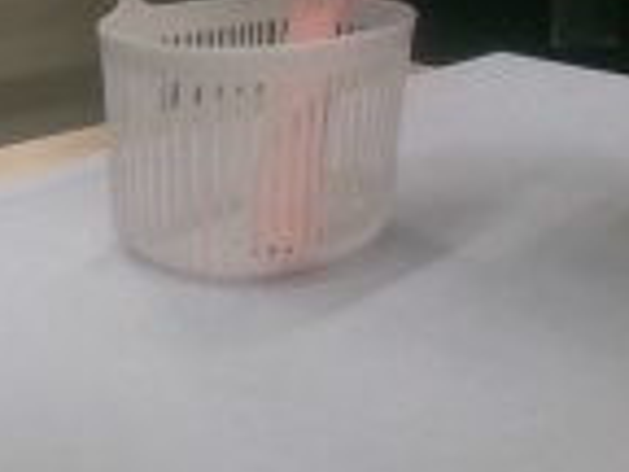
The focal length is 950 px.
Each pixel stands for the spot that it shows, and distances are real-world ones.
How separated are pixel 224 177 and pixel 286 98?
3.7 cm

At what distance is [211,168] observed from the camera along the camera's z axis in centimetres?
34.9

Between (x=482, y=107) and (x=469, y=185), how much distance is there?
0.139 meters

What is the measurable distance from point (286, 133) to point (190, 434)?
12.1 centimetres

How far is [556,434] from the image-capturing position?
0.961 ft

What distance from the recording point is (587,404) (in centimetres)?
30.9

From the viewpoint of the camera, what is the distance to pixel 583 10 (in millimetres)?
382

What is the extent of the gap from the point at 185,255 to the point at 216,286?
0.056 feet

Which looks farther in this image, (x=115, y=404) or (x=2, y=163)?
(x=2, y=163)

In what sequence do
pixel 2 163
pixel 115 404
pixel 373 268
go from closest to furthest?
1. pixel 115 404
2. pixel 373 268
3. pixel 2 163

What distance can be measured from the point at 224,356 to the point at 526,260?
147 mm

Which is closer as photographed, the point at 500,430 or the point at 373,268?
the point at 500,430

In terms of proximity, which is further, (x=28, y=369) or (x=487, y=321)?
(x=487, y=321)

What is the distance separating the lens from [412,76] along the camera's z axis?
66.6 centimetres

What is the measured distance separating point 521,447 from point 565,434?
1.6 cm

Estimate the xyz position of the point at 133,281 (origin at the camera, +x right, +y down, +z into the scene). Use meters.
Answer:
(-0.071, 0.018, 0.362)

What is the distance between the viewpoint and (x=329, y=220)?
37.5 centimetres

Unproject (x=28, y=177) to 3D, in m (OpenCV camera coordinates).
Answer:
(-0.143, -0.030, 0.459)

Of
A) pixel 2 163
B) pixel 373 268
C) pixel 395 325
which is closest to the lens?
pixel 395 325

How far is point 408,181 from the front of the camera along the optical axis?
48.1 cm

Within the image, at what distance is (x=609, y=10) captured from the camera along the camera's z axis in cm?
38.2

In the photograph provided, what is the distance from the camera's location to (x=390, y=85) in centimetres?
38.1

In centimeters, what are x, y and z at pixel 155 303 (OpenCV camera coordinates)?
(-6.0, 2.5, 34.9)
